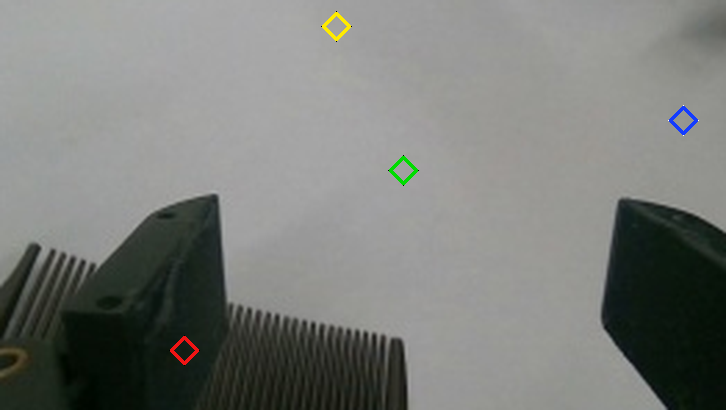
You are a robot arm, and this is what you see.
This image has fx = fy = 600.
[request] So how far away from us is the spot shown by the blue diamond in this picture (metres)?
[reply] ~0.296 meters.
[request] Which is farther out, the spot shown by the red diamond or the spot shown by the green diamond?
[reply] The spot shown by the green diamond.
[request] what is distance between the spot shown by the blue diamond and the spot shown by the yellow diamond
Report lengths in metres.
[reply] ~0.176 meters.
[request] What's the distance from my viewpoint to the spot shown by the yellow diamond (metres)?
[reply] ~0.249 meters.
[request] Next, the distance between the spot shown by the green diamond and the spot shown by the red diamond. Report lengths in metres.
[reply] ~0.146 meters.
